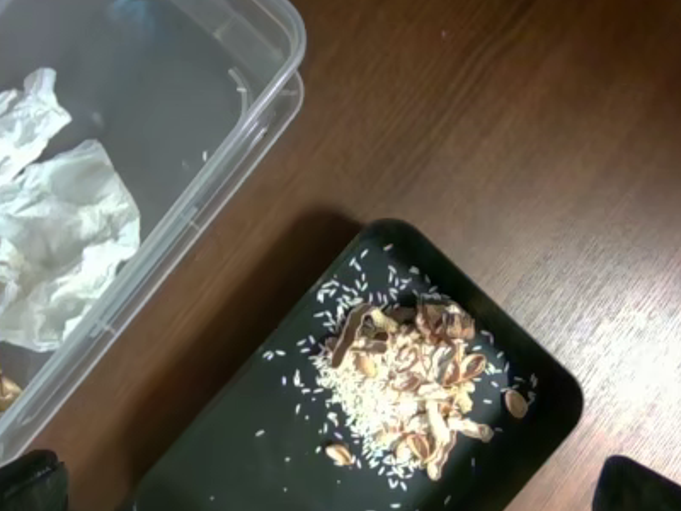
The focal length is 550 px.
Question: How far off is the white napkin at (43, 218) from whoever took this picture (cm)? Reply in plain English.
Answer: The distance between the lens and the white napkin at (43, 218) is 32.4 cm.

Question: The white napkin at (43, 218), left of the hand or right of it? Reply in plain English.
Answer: With respect to the fingers, the white napkin at (43, 218) is located on the left.

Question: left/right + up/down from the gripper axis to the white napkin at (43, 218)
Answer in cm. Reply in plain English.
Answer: To center the white napkin at (43, 218) on the tool axis, the gripper moves 16.9 cm left and 3.1 cm down.

